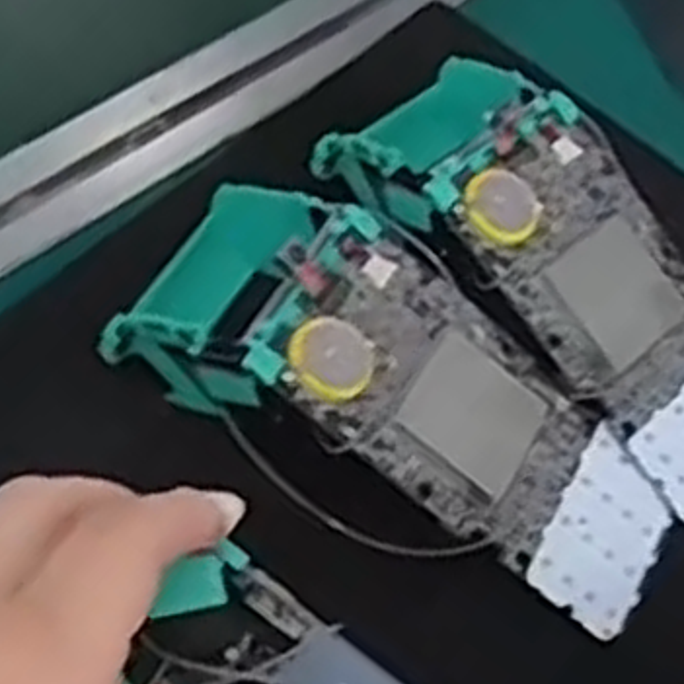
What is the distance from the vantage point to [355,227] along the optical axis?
417 millimetres

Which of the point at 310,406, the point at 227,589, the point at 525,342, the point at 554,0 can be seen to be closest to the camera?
the point at 227,589

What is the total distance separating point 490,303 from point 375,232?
0.043 meters

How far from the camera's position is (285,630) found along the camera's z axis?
32.4 cm

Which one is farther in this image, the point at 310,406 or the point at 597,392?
the point at 597,392

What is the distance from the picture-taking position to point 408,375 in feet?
1.326

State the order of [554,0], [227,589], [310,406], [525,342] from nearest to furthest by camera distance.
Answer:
[227,589] < [310,406] < [525,342] < [554,0]

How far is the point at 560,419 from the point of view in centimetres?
42.1

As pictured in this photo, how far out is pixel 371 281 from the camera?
1.350 feet

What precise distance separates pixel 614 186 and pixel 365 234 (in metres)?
0.094

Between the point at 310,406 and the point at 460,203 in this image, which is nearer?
the point at 310,406

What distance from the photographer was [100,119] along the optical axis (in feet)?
1.673

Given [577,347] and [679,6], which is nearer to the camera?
[577,347]

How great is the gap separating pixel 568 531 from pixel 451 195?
0.109m

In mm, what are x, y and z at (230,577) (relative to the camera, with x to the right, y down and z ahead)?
(-26, 54, 321)

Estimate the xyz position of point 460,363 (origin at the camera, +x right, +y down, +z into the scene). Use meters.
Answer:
(0.036, 0.006, 0.414)

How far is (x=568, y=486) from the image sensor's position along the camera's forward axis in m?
0.413

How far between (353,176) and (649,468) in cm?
13.5

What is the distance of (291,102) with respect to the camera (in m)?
0.525

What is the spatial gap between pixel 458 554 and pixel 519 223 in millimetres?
110

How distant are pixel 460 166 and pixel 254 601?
0.174m

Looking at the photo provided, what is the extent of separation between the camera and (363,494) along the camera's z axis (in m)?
0.390

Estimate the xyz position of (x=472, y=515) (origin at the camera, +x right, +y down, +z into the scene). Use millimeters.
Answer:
(37, 49, 394)
